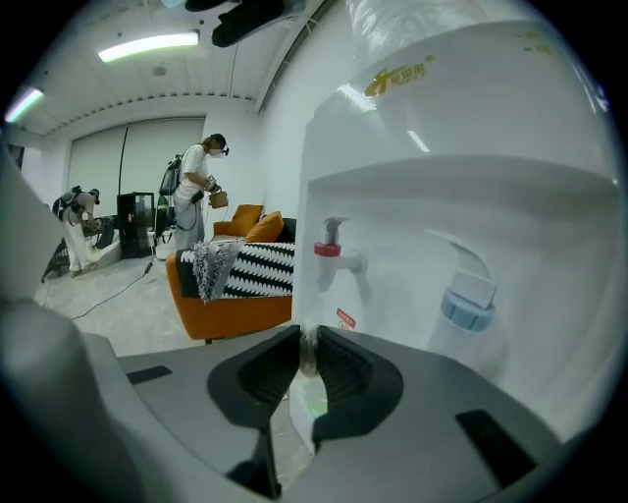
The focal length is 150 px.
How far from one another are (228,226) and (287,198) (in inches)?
44.67

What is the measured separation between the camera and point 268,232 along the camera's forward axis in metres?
0.704

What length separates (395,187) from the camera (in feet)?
0.355

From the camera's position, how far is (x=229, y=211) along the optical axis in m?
2.295

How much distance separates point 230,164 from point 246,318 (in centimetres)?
258.8

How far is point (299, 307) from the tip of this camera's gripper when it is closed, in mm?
123

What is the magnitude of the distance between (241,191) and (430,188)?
2731 mm

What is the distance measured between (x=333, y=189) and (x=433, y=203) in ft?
0.334

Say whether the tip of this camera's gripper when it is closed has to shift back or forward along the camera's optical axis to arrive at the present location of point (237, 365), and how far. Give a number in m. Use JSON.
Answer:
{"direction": "back", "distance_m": 0.056}

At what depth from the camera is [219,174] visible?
82.21 inches

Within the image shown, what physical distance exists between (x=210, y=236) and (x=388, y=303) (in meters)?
2.857

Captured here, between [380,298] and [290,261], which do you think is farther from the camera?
[290,261]

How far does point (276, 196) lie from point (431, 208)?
1413 mm

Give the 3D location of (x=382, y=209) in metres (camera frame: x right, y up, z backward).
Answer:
(0.065, 0.041, -0.127)

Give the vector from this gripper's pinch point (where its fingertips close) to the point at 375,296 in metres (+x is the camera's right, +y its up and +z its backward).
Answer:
(0.071, 0.010, -0.033)

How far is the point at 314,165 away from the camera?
15.3 centimetres

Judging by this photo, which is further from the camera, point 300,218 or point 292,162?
point 292,162

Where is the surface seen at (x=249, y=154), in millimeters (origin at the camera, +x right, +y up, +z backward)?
(-1055, 1688, -2155)

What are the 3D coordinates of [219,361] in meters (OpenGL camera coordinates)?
(-0.040, -0.046, -0.050)

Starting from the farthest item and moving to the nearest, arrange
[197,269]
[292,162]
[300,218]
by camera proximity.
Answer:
[292,162], [197,269], [300,218]

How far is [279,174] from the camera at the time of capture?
1.225 metres

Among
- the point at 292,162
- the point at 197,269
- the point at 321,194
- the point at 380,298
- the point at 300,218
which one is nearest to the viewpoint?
the point at 380,298

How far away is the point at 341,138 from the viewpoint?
0.357 feet

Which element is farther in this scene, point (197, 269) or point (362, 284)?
point (197, 269)

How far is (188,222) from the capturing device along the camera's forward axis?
1260mm

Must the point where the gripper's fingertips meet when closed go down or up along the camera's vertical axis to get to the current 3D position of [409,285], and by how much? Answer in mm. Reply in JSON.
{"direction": "up", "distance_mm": 27}

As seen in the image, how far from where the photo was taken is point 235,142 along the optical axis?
2032 mm
